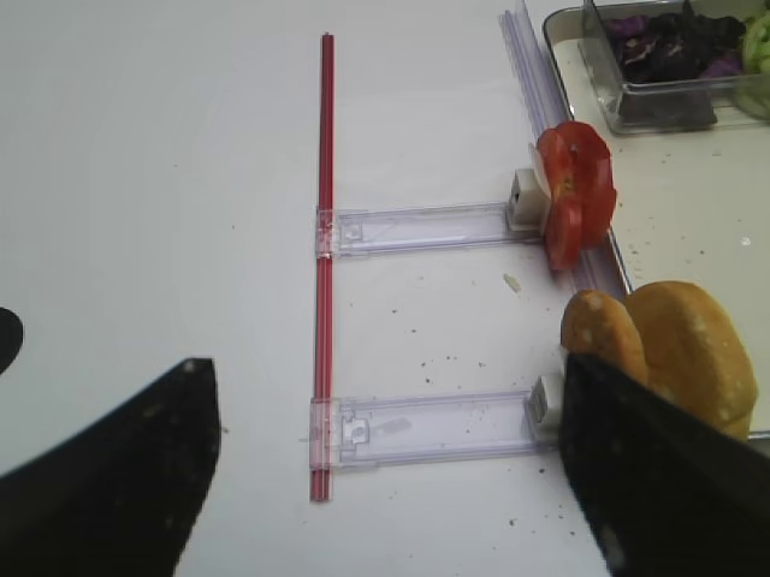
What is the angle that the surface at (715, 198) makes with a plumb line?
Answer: 90°
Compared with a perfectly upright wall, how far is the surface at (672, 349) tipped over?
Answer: 19°
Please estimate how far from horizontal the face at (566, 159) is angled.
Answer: 19°
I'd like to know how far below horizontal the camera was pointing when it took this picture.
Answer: 59°
